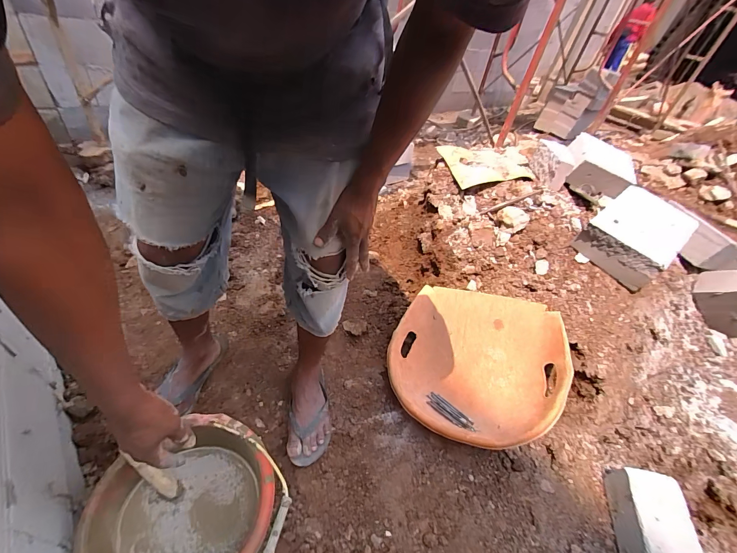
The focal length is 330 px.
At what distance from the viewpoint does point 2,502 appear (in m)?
0.426

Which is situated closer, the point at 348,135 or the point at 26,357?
the point at 348,135

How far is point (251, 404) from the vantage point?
87.5 cm

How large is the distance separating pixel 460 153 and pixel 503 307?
2.024 ft

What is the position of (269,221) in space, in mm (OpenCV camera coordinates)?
(-441, -244, 1463)

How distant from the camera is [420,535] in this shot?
28.30 inches

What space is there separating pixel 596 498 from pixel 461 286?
0.617m

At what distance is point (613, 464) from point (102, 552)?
1077mm

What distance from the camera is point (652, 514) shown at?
0.680m

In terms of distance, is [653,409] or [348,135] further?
[653,409]

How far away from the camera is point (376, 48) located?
0.446m

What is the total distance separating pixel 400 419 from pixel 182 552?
0.517 metres

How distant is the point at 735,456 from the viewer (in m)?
0.766

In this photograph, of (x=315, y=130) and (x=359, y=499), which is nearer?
(x=315, y=130)

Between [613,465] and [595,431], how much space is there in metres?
0.089

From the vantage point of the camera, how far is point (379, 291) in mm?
1224

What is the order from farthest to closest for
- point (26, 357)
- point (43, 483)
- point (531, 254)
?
point (531, 254), point (26, 357), point (43, 483)

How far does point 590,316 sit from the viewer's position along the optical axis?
910 mm

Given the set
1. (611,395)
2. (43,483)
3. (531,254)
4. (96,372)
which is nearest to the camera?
(96,372)

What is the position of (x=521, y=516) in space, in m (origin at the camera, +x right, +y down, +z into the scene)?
(0.352, 0.550, 0.756)

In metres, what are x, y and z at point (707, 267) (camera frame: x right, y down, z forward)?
(1.117, -0.029, 1.085)

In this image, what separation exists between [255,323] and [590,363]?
3.114ft

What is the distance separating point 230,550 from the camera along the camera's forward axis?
573mm
